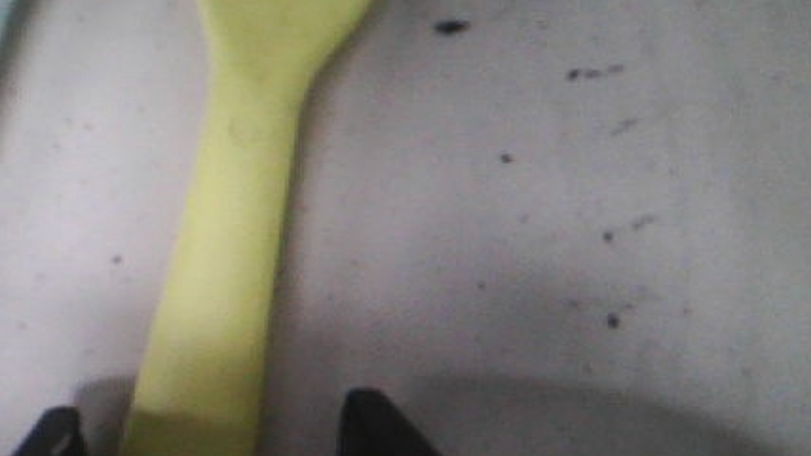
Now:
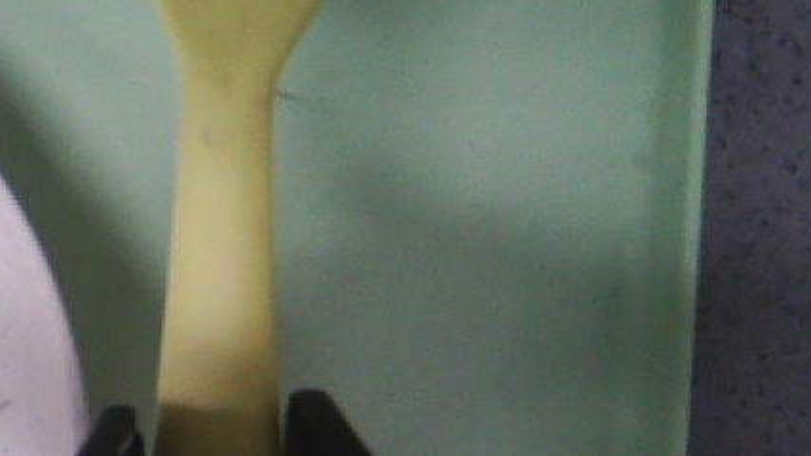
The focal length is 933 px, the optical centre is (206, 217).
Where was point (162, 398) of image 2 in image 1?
moved
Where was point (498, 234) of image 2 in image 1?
out of view
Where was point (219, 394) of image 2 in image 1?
moved
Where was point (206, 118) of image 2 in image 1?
moved
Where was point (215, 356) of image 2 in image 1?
moved
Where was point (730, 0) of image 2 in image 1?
out of view
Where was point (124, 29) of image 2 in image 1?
out of view
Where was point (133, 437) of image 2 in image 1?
on the gripper
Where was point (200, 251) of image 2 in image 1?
moved
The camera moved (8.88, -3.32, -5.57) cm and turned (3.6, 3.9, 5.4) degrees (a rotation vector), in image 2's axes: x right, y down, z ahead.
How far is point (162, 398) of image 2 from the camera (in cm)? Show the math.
Match in image 1: it moved, so can't triangulate
Depth by eye: about 11.3 cm
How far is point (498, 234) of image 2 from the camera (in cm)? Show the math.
Match in image 1: out of view, so can't triangulate
Depth by eye: about 19.5 cm
